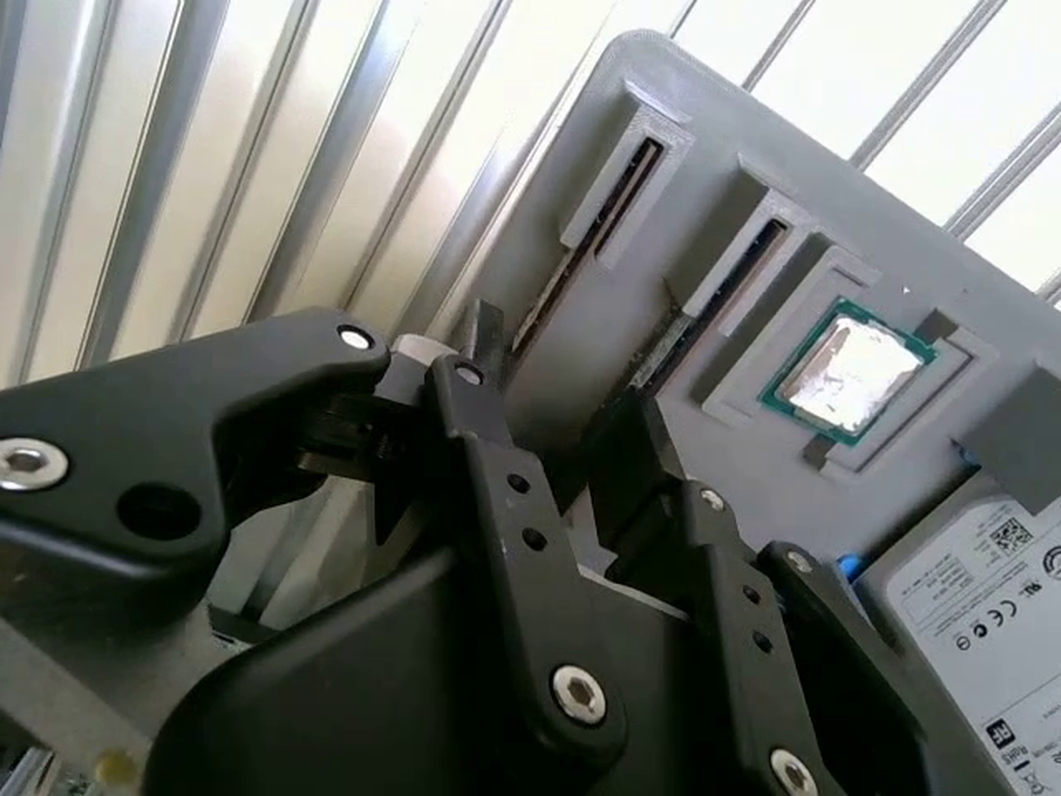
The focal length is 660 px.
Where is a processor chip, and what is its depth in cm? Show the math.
Location: (856, 364)
Opposite edges: (807, 423), (888, 326)
Apparent span = sqrt((888 - 807)^2 + (423 - 326)^2) = 126 px
Real span ≈ 3.5 cm
Depth = focal length * real span / apparent span = 660 * 3.5 / 126 = 18.3 cm
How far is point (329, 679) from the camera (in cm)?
6.0
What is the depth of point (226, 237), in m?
0.185
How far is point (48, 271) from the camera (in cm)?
19.0
